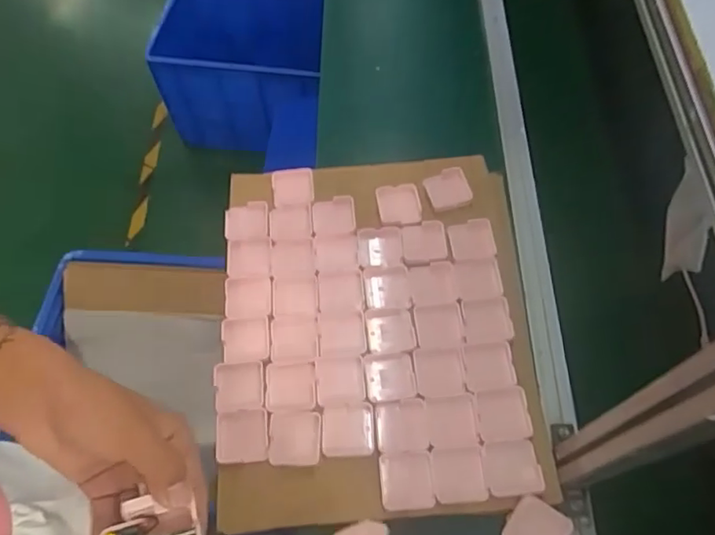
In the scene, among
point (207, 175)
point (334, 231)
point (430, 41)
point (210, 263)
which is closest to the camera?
point (334, 231)

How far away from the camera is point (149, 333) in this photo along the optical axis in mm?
997

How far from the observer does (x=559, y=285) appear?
3.343 feet

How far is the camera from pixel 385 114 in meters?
1.538

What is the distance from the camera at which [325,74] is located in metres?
1.519

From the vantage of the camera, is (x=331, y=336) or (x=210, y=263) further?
(x=210, y=263)

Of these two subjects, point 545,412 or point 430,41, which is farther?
point 430,41

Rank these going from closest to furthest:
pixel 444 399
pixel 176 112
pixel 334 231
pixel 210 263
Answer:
pixel 444 399 < pixel 334 231 < pixel 210 263 < pixel 176 112

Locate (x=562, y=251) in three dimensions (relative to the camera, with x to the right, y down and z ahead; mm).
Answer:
(371, -29, 1017)

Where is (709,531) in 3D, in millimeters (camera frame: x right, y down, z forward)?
(376, 282, 599)

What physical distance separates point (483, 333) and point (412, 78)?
956mm

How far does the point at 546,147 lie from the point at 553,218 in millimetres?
143

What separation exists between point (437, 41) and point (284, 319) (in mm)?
978

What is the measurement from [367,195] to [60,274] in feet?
1.926

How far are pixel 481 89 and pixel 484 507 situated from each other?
110.6cm

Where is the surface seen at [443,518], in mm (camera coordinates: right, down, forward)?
(98, 287, 640)

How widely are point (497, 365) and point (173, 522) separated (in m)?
0.444

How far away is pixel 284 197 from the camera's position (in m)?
0.826

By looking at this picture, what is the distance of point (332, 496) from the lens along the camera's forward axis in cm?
64.3

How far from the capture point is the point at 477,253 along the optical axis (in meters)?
0.779

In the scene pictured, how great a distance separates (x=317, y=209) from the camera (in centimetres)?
81.2

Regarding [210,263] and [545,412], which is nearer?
[545,412]

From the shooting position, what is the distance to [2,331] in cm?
37.3
